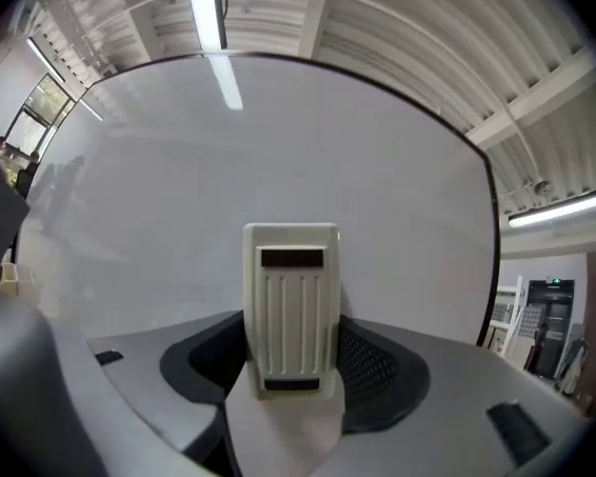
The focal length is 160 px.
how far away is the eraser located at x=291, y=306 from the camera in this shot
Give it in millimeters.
83 millimeters.
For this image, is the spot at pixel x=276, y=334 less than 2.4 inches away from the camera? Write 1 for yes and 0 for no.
0
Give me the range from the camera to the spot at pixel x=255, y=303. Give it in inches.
3.2 inches.
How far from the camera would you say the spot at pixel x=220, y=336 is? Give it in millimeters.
65 millimeters.
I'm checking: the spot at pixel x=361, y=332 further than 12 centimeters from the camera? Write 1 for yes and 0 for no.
0
